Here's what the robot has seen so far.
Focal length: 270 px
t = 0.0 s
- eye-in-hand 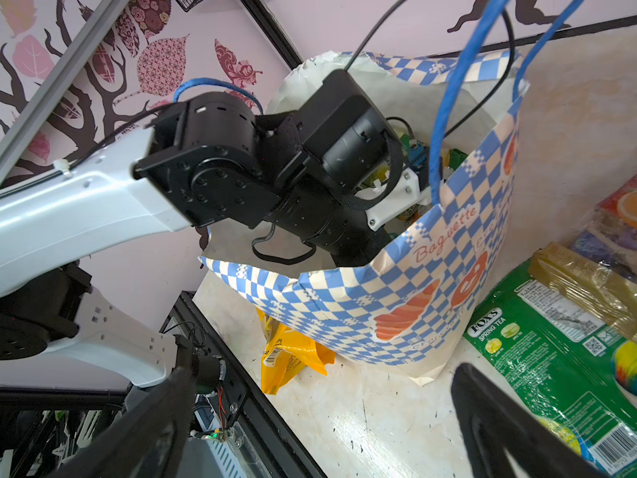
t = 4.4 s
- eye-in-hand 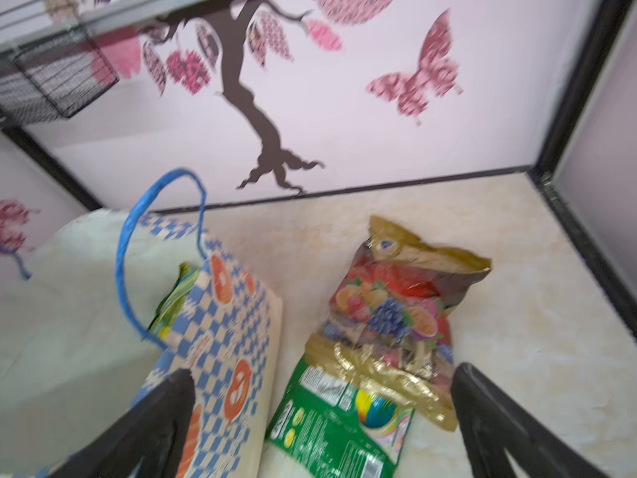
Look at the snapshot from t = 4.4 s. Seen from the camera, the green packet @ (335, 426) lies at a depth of 343 millimeters.
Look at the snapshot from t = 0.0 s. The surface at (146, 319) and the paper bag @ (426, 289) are 795 millimeters apart.
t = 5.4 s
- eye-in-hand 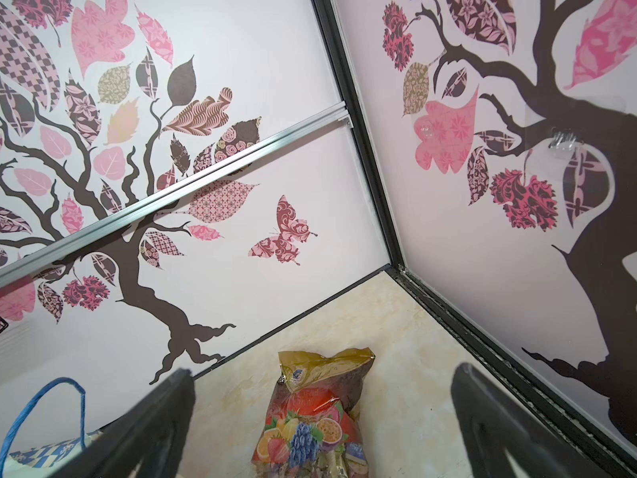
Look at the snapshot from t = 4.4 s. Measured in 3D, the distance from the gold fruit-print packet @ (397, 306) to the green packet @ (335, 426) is 161 millimeters.
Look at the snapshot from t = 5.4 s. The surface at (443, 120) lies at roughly 395 millimeters from the camera.
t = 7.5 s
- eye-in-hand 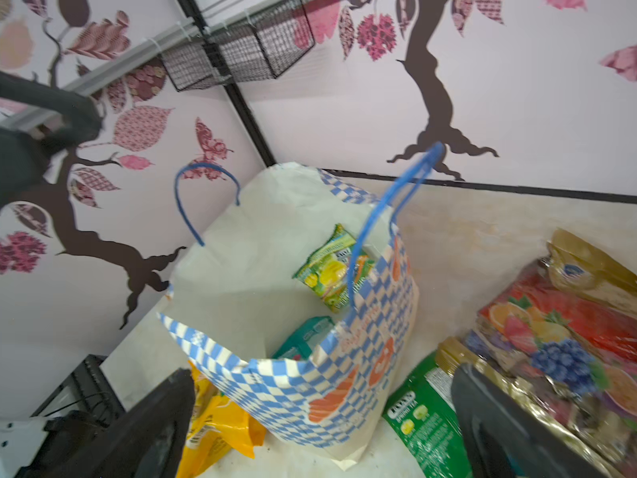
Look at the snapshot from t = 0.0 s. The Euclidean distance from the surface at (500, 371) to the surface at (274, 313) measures 246 millimeters.
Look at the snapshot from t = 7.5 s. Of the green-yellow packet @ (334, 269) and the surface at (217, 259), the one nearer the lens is the surface at (217, 259).
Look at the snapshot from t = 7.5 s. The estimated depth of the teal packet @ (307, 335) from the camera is 487 millimeters.
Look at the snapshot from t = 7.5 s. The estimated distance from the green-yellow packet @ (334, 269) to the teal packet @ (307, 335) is 122 millimeters.
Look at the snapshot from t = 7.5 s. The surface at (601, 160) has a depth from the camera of 468 millimeters.
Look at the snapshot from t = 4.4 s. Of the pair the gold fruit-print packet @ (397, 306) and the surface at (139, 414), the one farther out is the gold fruit-print packet @ (397, 306).
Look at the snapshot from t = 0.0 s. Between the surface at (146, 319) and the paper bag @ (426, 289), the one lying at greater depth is the surface at (146, 319).
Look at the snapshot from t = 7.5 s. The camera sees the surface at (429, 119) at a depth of 586 millimeters.
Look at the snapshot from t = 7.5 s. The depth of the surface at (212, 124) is 806 millimeters.
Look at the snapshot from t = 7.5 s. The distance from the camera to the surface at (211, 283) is 375 millimeters.
